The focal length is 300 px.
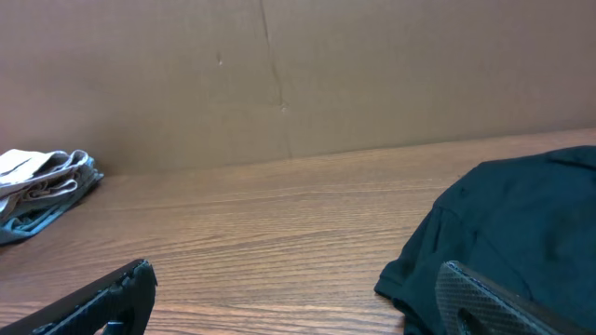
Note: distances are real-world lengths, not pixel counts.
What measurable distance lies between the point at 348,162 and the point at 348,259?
26.3 cm

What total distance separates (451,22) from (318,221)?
0.394m

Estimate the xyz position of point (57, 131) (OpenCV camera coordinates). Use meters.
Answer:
(-0.554, -0.081, 0.696)

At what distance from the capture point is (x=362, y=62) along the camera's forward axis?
542mm

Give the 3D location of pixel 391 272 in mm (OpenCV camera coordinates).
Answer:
(97, 106, 302)

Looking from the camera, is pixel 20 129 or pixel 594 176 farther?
pixel 20 129

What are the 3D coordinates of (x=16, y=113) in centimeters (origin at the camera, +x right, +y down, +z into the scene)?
(-63.9, -12.0, 68.5)

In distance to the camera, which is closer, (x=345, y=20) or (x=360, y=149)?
(x=345, y=20)

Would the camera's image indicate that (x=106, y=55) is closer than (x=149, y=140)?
Yes

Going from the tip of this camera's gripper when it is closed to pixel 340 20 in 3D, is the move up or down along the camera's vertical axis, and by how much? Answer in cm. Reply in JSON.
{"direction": "up", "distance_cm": 28.3}

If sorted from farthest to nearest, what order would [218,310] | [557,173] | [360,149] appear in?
[360,149] → [557,173] → [218,310]

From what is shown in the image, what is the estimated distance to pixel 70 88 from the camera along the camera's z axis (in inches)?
25.01

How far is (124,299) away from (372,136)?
1.890ft

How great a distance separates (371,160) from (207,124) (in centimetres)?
34.5

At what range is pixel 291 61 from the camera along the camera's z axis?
1.821ft

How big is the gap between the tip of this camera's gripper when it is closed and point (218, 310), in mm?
269

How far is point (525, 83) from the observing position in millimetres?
528

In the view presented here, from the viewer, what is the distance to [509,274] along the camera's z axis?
0.861 feet

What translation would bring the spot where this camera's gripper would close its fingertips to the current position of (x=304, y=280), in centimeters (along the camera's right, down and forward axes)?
(1.1, 9.4, 24.5)

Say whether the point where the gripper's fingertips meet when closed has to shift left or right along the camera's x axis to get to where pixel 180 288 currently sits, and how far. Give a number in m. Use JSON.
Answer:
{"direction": "left", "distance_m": 0.138}

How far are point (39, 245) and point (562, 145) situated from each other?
90.1cm

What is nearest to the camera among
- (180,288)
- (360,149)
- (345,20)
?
(180,288)

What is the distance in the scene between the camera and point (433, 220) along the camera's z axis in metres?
0.364

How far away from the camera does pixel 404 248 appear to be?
1.134 ft

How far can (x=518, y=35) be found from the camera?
1.623 feet

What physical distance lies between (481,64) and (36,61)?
86.0 cm

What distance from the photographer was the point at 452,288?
0.283 feet
